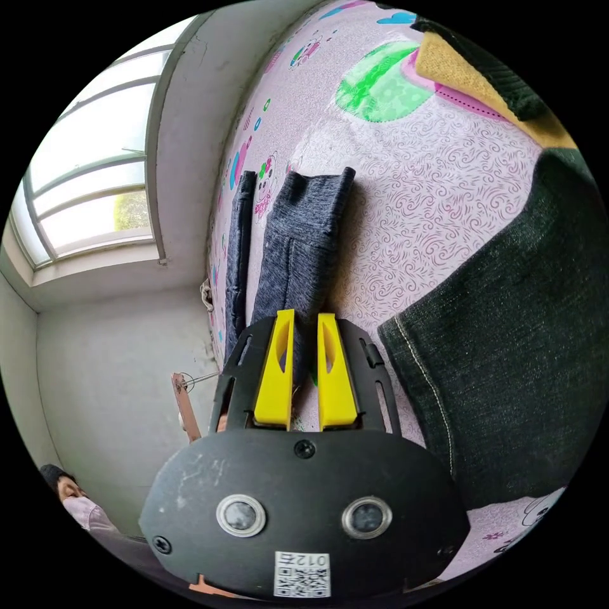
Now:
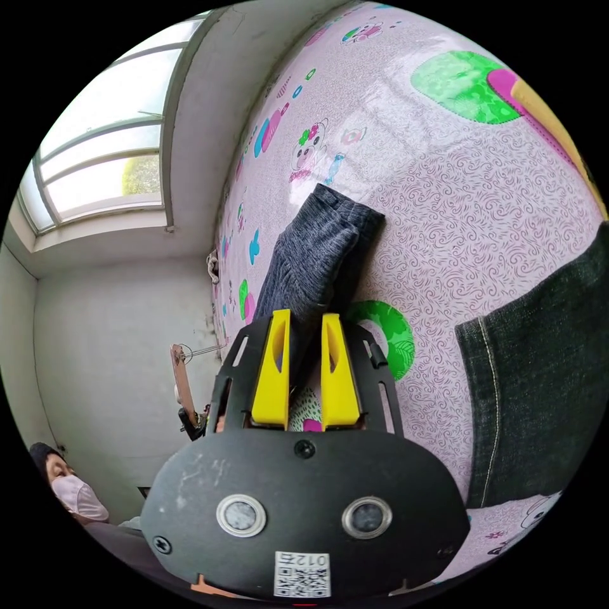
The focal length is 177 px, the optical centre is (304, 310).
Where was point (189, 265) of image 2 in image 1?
[184, 295]
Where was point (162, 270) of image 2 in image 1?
[158, 302]
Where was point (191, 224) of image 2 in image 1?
[183, 255]
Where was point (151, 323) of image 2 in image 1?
[151, 354]
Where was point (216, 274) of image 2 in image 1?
[210, 302]
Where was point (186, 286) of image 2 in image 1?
[183, 316]
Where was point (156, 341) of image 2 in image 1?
[158, 372]
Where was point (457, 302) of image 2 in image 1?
[383, 301]
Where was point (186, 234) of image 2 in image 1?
[178, 265]
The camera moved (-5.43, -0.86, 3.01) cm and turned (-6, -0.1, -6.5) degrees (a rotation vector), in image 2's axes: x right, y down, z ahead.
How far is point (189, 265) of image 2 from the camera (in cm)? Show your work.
In image 1: (184, 295)
Lens distortion: too large to triangulate
Depth ≈ 194.5 cm
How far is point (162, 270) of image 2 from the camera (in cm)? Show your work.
In image 1: (158, 302)
Lens distortion: too large to triangulate
Depth ≈ 172.7 cm
